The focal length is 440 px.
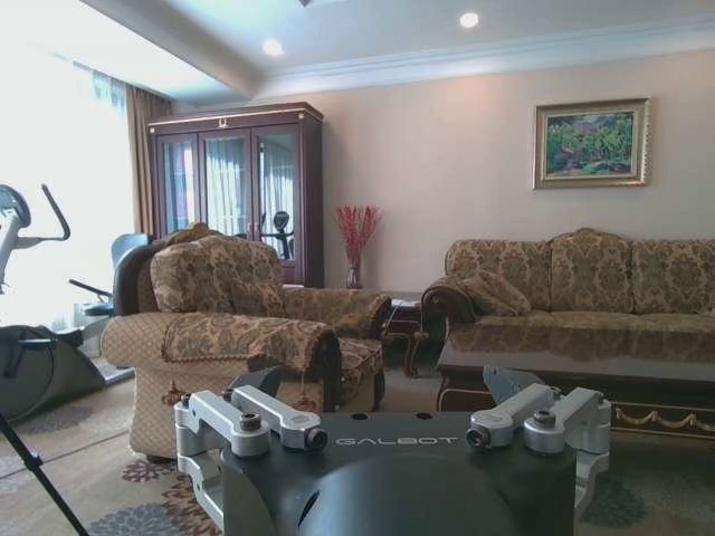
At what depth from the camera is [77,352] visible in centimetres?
257.8

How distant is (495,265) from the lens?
3.232m

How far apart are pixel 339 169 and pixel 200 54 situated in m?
1.370

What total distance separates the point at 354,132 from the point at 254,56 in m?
1.017

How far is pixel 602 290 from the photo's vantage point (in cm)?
302.7

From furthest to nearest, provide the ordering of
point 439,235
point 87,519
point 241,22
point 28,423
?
point 439,235 > point 241,22 > point 28,423 > point 87,519

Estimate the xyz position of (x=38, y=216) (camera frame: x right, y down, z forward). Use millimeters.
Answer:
(-2085, -386, 2837)

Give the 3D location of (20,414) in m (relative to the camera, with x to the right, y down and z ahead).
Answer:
(-1.762, 0.726, 2.274)

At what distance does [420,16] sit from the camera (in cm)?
296.3

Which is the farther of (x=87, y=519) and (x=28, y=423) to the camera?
(x=28, y=423)

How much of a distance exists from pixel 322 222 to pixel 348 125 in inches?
33.78

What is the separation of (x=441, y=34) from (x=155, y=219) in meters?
2.839

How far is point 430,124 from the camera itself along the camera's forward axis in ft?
11.726

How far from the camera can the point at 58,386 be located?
2.459 metres

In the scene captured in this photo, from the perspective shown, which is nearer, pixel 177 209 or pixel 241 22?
pixel 241 22

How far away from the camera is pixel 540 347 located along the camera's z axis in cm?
182.5

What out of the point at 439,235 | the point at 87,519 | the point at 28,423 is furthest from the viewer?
the point at 439,235

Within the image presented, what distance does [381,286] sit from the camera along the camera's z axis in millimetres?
3723

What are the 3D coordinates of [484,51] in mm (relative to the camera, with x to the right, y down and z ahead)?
(975, -1745, 3408)

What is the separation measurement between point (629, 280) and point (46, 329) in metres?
3.608

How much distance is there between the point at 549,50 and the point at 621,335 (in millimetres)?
2346

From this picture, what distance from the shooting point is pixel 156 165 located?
3.866m

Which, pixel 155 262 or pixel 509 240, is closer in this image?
pixel 155 262
